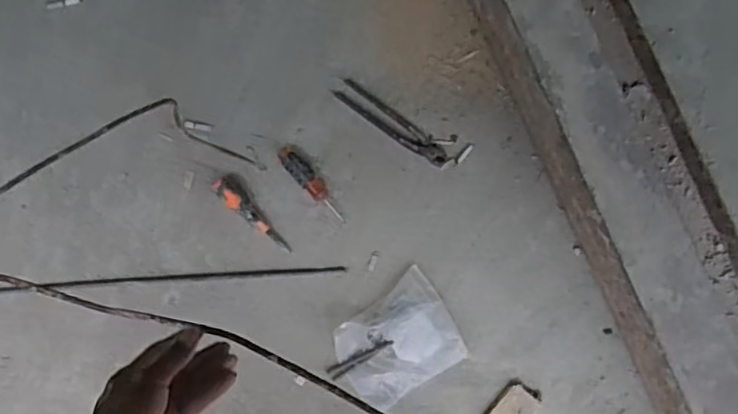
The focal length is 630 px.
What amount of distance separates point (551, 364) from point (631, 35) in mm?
570

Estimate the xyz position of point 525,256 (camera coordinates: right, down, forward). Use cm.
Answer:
(26.7, 8.4, 107.3)

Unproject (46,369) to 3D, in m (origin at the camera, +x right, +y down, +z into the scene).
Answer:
(-0.498, 0.252, 0.970)

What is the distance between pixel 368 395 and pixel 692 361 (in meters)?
0.49

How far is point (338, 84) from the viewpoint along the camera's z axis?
105.8 centimetres

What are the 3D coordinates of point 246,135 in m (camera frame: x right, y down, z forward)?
(-0.201, -0.117, 1.027)

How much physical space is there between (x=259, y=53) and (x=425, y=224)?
400 mm

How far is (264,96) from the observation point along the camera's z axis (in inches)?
41.22

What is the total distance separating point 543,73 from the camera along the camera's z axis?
956 mm

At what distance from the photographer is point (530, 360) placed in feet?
3.48

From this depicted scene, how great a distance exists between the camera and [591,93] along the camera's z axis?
0.95 meters

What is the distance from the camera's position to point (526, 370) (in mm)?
1058

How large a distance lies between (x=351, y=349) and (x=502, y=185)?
0.37 metres

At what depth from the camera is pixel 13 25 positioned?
98.2 centimetres

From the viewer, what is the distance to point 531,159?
107.1 centimetres

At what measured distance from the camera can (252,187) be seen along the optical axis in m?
1.00

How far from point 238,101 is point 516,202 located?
0.50 m

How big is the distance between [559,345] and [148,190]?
728 millimetres

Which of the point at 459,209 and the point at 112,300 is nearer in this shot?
the point at 112,300
